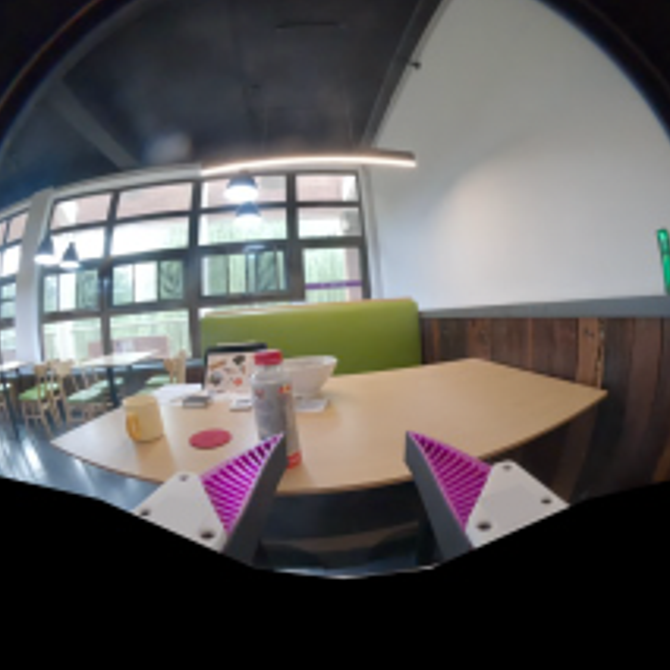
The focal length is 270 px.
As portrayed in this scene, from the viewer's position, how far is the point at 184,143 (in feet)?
7.576

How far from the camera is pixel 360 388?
80.8cm

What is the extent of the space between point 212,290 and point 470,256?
2.812m

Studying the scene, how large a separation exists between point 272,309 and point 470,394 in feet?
3.929

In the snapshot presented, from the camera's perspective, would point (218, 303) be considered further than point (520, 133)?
Yes

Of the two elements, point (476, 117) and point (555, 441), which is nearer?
point (555, 441)

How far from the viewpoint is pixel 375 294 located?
10.762 ft

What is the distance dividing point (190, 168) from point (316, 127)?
1.667 metres

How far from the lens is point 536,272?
91.0 cm

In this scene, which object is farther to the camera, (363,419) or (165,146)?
(165,146)

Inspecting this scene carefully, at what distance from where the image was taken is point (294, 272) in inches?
127.96

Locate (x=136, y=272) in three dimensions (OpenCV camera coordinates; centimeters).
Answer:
(-258.5, -79.3, 279.8)

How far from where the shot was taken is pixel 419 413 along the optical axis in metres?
0.554

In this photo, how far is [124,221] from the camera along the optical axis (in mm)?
2670

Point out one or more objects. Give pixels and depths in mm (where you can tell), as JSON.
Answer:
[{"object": "worktop", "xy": [385, 419], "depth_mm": 542}, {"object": "green bottle", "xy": [668, 265]}, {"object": "tall clear cup", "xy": [272, 394]}, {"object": "long strip light", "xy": [290, 161], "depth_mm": 1201}, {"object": "smaller yellowish cup", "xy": [146, 419], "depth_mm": 431}]

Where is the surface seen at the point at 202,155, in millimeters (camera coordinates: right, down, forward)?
(-1747, -2306, 2676)

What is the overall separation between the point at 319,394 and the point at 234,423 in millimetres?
277

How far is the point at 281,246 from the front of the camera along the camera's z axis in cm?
322.1
